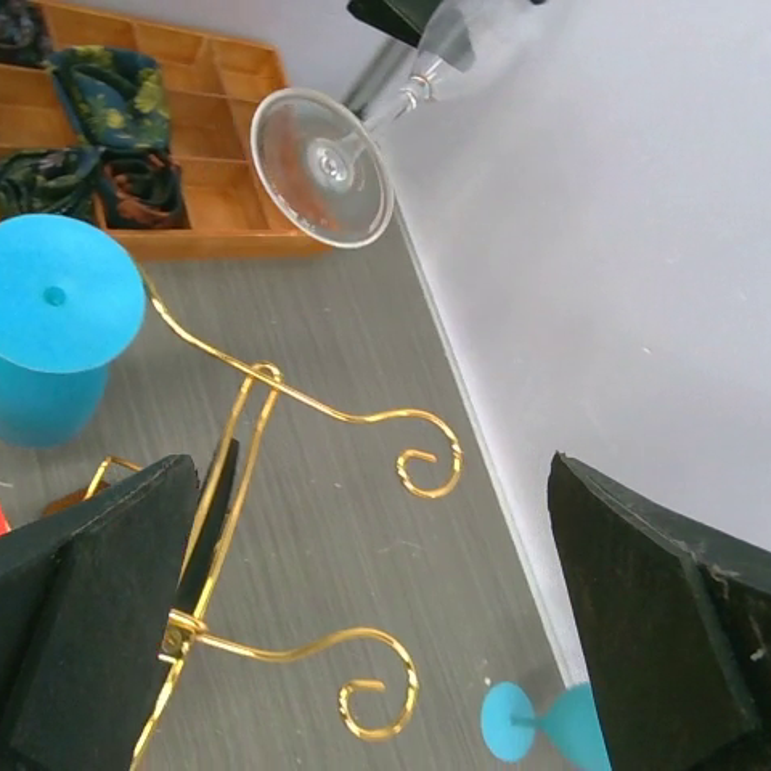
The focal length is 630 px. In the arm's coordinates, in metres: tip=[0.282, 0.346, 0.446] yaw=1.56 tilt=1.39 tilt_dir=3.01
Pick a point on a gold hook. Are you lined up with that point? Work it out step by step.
Gold hook: at (196, 627)
Going straight down, the gripper lands at: (51, 635)
Error right in the image ≈ 0.013 m
Error up in the image ≈ -0.021 m
Image right, in the arm's axes = (cos(yaw), sin(yaw)) = (cos(1.56), sin(1.56)) = (0.011, 1.000)
Image up, in the arm's axes = (-sin(yaw), cos(yaw)) = (-1.000, 0.011)
Move = error right * image right + error up * image up = 0.013 * (0.011, 1.000) + (-0.021) * (-1.000, 0.011) = (0.021, 0.013) m
New position = tip + move = (0.282, 0.346) + (0.021, 0.013) = (0.303, 0.359) m
Distance to move = sqrt(0.021^2 + 0.013^2) = 0.025 m
Lined up (within 0.02 m)? 0.025 >= 0.02, so no
